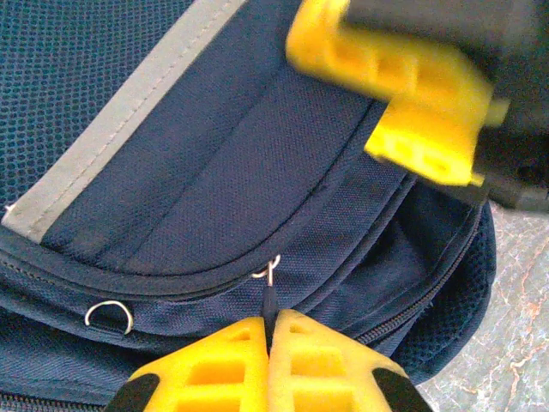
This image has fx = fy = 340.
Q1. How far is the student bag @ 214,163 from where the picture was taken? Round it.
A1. 4 inches.

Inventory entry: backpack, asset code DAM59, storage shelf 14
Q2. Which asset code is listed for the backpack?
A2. DAM59

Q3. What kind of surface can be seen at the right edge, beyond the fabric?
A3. A pale, marbled surface

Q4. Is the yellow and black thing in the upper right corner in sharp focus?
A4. No, it looks blurry compared with the fabric.

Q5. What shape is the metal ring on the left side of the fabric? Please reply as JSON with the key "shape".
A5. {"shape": "rounded loop"}

